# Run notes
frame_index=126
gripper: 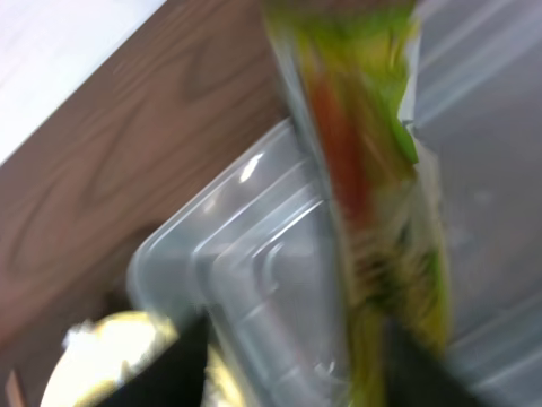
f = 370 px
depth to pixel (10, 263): 36.1 centimetres
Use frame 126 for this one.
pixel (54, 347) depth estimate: 31.7 centimetres
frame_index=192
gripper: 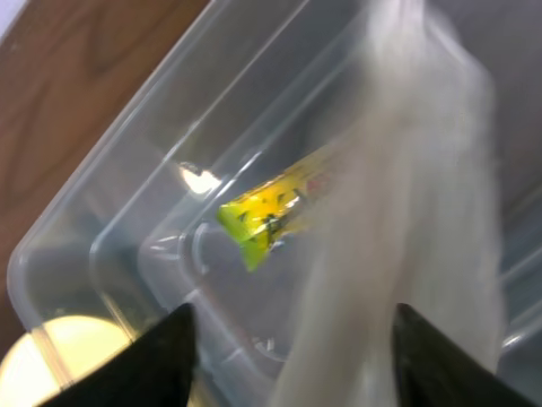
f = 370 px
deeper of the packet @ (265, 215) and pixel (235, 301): Pixel (235, 301)
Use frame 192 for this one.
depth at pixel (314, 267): 21.1 centimetres
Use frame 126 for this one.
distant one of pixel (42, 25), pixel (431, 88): Pixel (42, 25)
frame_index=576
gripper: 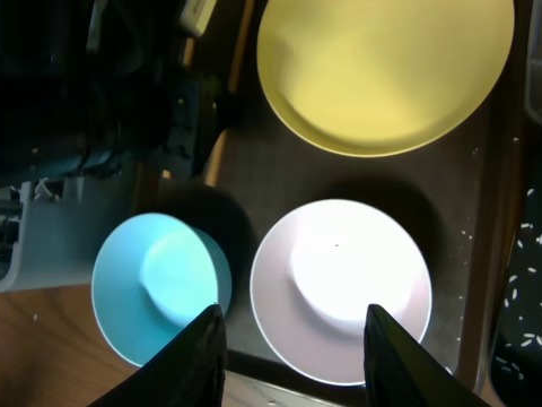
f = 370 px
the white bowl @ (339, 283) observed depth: 28.0 centimetres
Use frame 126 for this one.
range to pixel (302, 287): 23.5 centimetres
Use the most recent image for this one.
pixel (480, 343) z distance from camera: 24.1 centimetres
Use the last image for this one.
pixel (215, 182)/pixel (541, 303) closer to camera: Pixel (541, 303)
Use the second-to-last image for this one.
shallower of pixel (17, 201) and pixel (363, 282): Pixel (363, 282)
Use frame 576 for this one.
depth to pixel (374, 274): 27.0 centimetres
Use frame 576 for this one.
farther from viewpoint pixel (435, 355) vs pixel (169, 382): Pixel (435, 355)
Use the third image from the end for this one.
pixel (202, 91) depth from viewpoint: 29.7 centimetres
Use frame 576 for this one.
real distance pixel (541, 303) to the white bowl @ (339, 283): 13.5 centimetres
